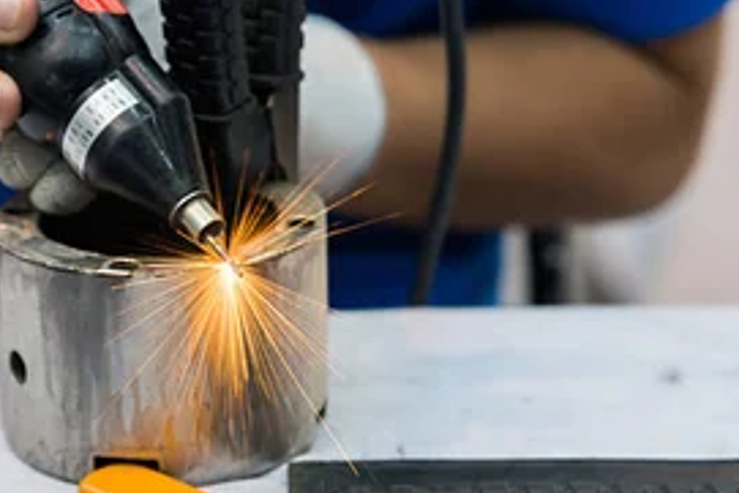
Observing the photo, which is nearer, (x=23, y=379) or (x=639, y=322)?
(x=23, y=379)

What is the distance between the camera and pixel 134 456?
68 cm

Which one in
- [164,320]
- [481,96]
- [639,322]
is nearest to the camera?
[164,320]

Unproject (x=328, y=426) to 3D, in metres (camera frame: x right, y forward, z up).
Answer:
(-0.02, 0.74, -0.07)

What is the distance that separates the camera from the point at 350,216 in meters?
1.02

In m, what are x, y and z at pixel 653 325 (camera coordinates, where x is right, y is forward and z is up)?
(0.13, 0.84, -0.04)

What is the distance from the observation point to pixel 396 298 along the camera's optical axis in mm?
1071

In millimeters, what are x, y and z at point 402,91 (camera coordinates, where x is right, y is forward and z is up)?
(17, 950, 82)

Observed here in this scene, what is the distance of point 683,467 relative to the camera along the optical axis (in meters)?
0.70

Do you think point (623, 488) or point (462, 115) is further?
point (462, 115)

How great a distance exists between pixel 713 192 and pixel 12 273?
1308 mm

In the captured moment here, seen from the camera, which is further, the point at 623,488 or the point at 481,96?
the point at 481,96

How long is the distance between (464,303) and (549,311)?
0.90ft

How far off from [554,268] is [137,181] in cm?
67

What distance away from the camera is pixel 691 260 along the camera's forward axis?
1.89m

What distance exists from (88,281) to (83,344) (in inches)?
1.1

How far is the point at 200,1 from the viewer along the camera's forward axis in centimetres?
63

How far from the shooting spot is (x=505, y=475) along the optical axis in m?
0.69

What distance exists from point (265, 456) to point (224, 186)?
107 millimetres

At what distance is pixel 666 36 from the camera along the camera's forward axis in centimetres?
106

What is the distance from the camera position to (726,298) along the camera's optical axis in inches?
73.6

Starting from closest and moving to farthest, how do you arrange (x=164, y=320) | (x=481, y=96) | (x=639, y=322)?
(x=164, y=320) < (x=639, y=322) < (x=481, y=96)

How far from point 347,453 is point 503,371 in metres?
0.10
